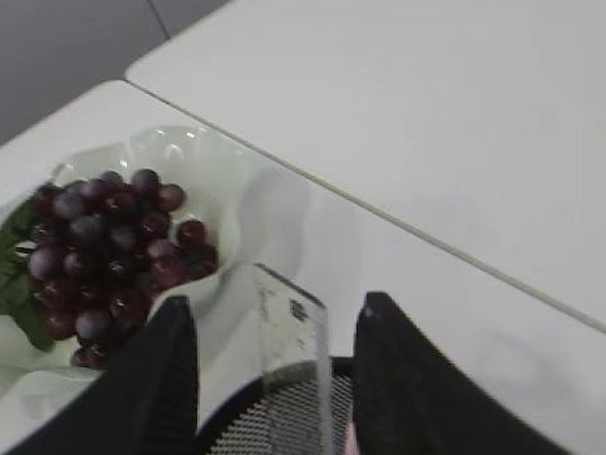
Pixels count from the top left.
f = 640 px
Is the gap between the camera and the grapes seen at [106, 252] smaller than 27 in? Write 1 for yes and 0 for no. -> 1
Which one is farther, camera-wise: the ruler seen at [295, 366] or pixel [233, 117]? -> pixel [233, 117]
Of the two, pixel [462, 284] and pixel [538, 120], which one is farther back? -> pixel [538, 120]
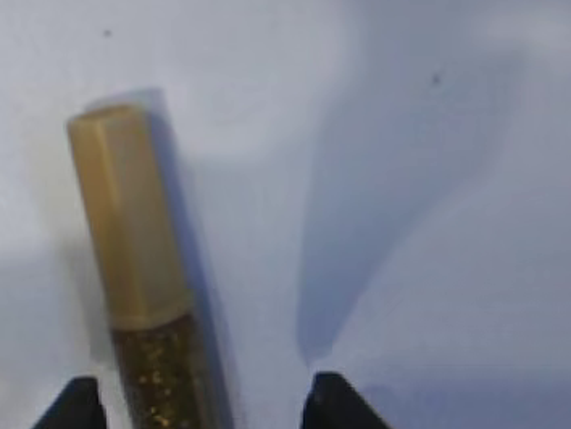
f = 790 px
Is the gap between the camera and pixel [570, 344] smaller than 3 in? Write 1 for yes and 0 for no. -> 0
